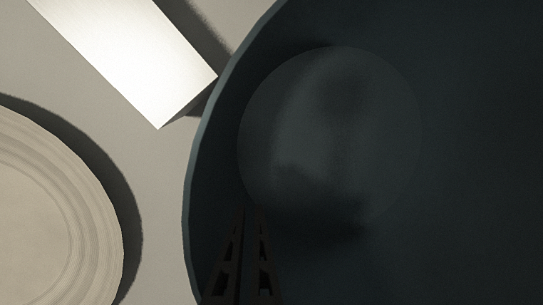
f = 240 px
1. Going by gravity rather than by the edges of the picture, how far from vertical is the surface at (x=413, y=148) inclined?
90°
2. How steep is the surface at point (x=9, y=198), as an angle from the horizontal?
0°
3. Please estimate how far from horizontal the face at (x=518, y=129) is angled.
81°
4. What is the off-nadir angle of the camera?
17°
